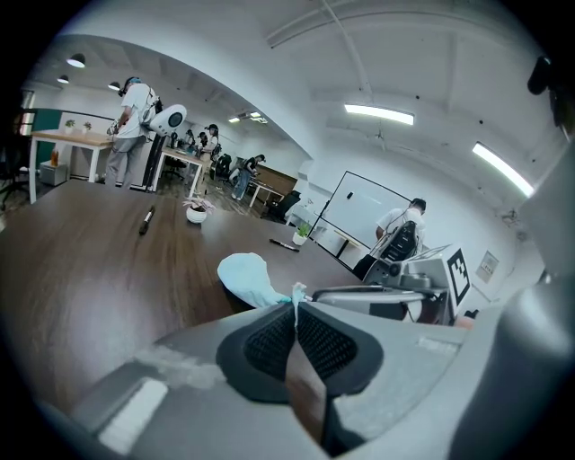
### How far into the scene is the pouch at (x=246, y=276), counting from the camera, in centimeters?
approximately 23.0 centimeters

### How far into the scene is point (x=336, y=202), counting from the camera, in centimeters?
approximately 206.5 centimeters

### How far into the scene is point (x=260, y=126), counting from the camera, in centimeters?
approximately 437.2 centimeters

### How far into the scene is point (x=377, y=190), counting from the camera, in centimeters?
approximately 173.2 centimeters

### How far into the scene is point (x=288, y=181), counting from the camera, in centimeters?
approximately 399.0 centimeters

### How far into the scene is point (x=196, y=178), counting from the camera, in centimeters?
approximately 202.6 centimeters

